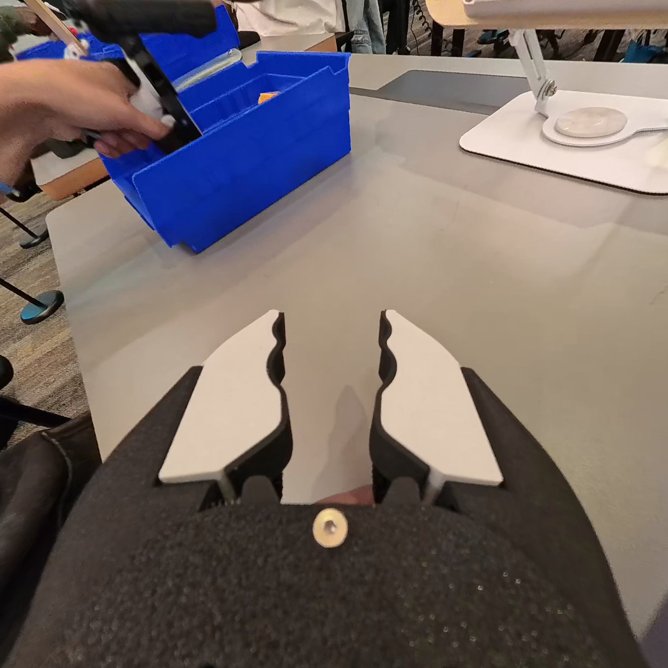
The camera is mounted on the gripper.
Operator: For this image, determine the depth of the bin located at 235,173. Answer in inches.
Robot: Depth: 12.4 in.
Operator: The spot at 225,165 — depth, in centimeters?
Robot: 30.1 cm or so.
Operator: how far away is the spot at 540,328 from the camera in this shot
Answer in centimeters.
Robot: Somewhere near 20.1 cm.
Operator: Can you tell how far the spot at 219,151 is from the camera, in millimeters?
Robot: 289 mm, roughly.
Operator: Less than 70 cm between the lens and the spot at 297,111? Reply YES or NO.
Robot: YES
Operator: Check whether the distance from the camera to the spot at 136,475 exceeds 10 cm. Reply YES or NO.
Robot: NO
